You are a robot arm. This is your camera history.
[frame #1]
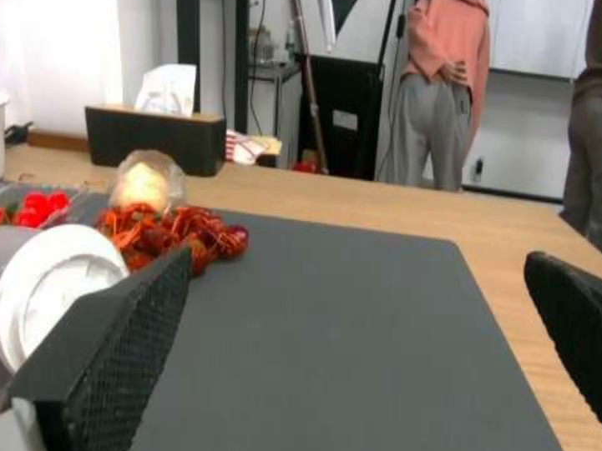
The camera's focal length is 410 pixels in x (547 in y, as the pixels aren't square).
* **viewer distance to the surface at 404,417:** 11 inches
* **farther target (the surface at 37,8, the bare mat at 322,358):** the surface at 37,8
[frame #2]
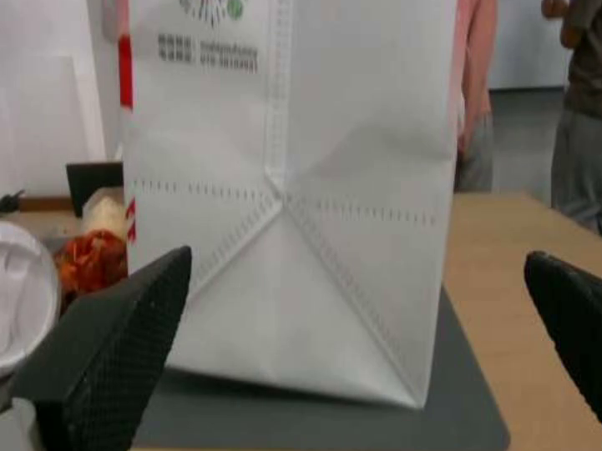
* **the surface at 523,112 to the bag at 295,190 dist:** 115 inches
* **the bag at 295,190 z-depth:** 9 inches
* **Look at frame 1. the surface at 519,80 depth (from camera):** 104 inches
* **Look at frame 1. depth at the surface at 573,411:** 11 inches
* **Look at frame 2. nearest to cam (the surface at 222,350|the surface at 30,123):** the surface at 222,350
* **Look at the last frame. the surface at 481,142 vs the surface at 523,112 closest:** the surface at 481,142
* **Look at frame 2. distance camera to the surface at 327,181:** 9 inches
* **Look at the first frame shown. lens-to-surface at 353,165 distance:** 110 inches
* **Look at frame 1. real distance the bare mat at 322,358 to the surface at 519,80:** 112 inches
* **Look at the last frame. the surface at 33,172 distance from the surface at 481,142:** 62 inches
